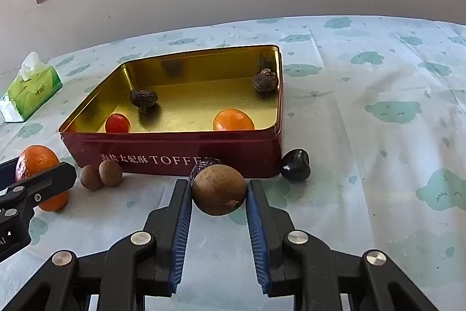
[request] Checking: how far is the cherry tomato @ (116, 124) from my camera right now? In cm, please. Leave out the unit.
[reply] 29
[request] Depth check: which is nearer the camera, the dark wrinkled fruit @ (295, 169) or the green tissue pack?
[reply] dark wrinkled fruit
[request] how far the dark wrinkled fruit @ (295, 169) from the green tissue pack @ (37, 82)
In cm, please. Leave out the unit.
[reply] 51
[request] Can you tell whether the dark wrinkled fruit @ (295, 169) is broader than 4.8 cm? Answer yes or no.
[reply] no
